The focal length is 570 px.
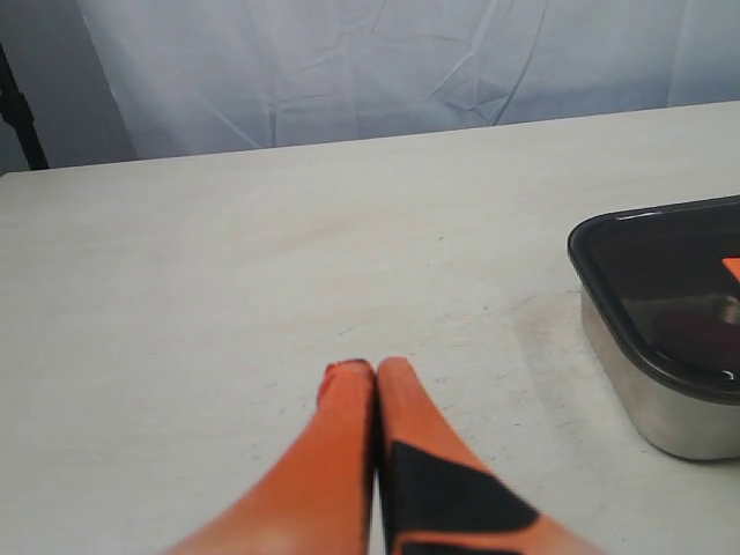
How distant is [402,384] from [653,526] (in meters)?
0.235

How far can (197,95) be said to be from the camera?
718 mm

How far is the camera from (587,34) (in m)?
0.693

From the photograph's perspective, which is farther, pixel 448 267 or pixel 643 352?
pixel 448 267

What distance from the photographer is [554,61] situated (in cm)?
71.1

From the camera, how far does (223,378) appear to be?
37.5 centimetres

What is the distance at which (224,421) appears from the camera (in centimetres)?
34.5

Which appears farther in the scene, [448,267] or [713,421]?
[448,267]

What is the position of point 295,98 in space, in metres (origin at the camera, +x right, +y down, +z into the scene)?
(-0.093, -0.194, 0.723)

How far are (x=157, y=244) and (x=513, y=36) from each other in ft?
1.566

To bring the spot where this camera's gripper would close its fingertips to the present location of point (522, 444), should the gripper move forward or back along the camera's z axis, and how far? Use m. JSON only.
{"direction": "forward", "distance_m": 0.193}

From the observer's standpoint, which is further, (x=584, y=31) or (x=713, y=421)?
(x=584, y=31)

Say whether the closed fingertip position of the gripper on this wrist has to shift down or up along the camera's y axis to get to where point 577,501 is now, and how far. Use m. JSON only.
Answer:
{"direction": "down", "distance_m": 0.091}

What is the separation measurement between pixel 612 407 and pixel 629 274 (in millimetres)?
77

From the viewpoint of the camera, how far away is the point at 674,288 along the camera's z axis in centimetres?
31.7

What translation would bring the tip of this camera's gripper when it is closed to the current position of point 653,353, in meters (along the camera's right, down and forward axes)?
(0.136, 0.017, 0.157)

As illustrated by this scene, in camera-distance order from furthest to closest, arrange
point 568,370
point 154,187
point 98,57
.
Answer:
point 98,57
point 154,187
point 568,370

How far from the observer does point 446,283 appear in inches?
17.27

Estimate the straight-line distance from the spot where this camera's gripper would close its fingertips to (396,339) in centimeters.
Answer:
27.3

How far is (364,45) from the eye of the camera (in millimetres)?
688

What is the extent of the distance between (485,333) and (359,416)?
310 millimetres

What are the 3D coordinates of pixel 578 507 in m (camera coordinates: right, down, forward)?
(0.103, 0.125, 0.281)

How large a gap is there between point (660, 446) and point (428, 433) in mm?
270

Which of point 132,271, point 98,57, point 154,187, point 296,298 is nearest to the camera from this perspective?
point 296,298

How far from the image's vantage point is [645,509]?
277 millimetres

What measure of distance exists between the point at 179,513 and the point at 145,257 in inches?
10.61

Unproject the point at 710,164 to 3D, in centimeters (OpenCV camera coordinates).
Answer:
(33.4, -8.5, 56.2)
